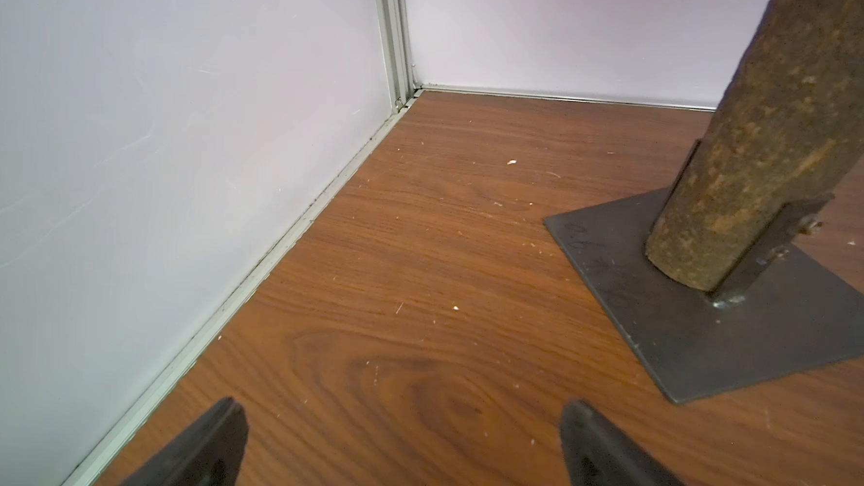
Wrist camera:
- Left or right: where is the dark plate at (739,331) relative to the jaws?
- Right.
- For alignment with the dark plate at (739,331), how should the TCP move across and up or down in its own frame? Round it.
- 20 cm to the right, 6 cm down.
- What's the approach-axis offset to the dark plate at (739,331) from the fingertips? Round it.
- Approximately 8 cm.
